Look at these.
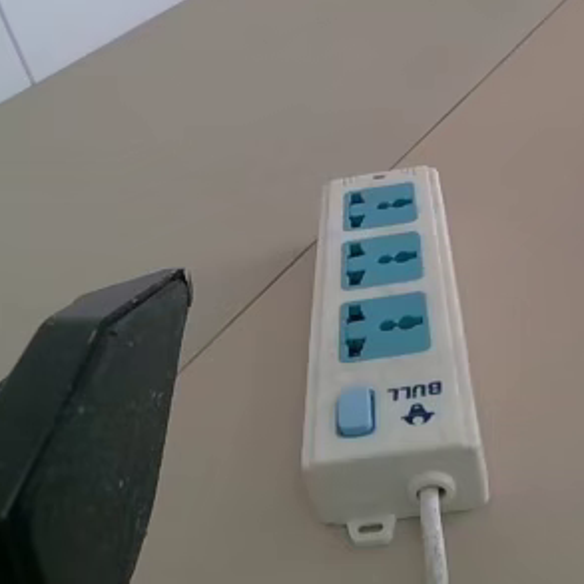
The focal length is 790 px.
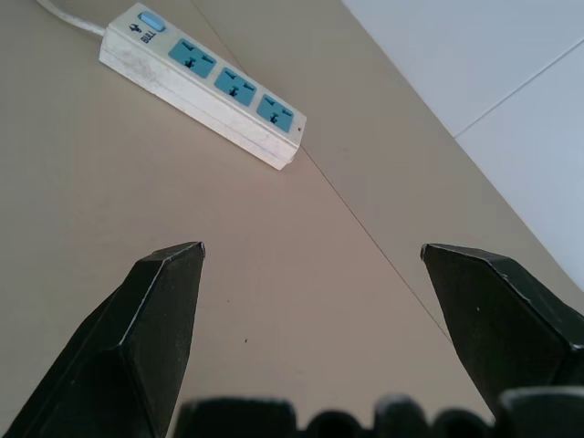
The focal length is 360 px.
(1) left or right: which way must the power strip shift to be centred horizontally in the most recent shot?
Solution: right
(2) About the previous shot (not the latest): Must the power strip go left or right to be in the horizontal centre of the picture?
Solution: left
